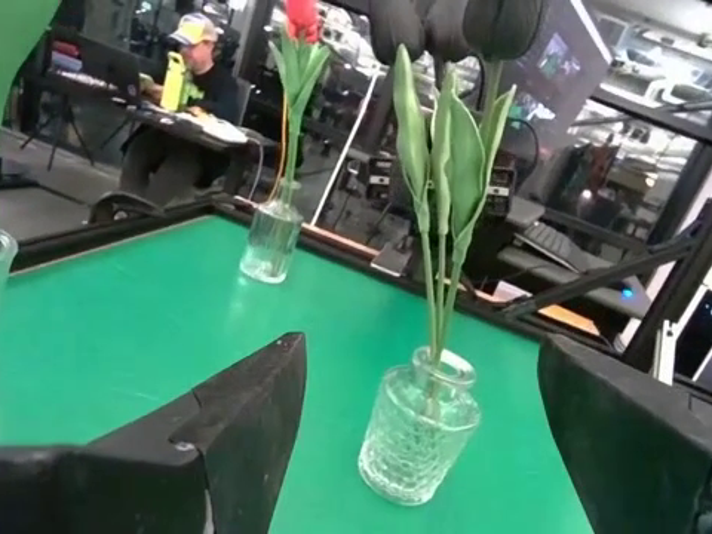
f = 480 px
**Question:** How far into the scene is pixel (319,398), counting from the camera?
A. 0.414 metres
B. 0.623 metres
**Answer:** A

**Question:** What's the range from the camera to pixel (711,46)?
A. 3.125 metres
B. 1.528 metres
C. 1.069 metres
D. 2.185 metres
**Answer:** A

**Question:** Tell me how far into the scene pixel (175,485) sits, measured from the camera.
A. 0.031 metres
B. 0.054 metres
**Answer:** B

**Question:** Find the real distance, not the image one, between pixel (61,392) and pixel (666,95).
A. 2.033 metres
B. 4.002 metres
**Answer:** B

**Question:** I need the actual distance from pixel (404,422) to pixel (628,33), not the on-screen one.
A. 2.498 metres
B. 6.071 metres
C. 9.463 metres
D. 3.894 metres
**Answer:** D

